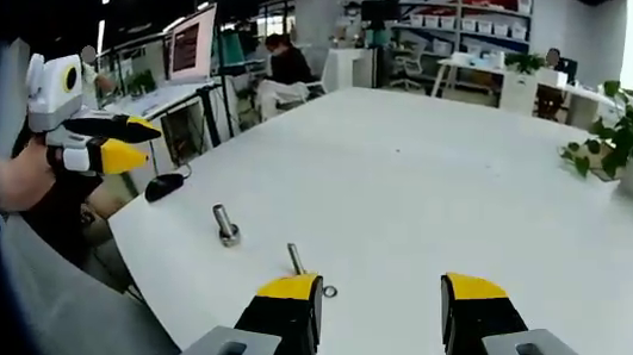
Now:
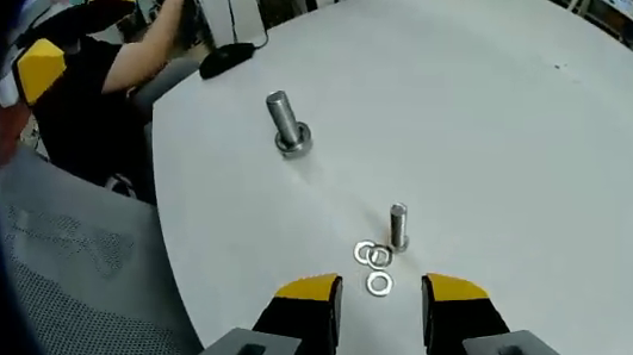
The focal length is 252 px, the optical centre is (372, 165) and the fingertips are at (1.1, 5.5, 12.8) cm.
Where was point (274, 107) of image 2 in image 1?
[217, 213]
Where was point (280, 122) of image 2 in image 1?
[221, 222]
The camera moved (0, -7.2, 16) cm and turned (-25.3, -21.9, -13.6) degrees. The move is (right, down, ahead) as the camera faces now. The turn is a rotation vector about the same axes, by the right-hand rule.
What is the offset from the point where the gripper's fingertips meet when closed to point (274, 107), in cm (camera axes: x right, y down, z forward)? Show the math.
Match in image 1: (217, 213)
Lens distortion: too large to triangulate
Depth by eye ≈ 19.4 cm
Right of the camera ≈ -8.1 cm
Down from the camera ≈ -4.8 cm
From the fingertips = (right, down, depth) − fingertips = (-8.1, -4.8, 19.4) − (1.1, 5.5, 12.8) = (-9.2, -10.3, 6.6) cm
Between the fingers? no
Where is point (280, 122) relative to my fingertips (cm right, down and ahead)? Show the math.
Match in image 1: (221, 222)
Lens distortion: too large to triangulate
Depth by eye ≈ 20.8 cm
Right of the camera ≈ -8.1 cm
Down from the camera ≈ -3.8 cm
From the fingertips = (right, down, depth) − fingertips = (-8.1, -3.8, 20.8) − (1.1, 5.5, 12.8) = (-9.2, -9.3, 8.0) cm
Between the fingers? no
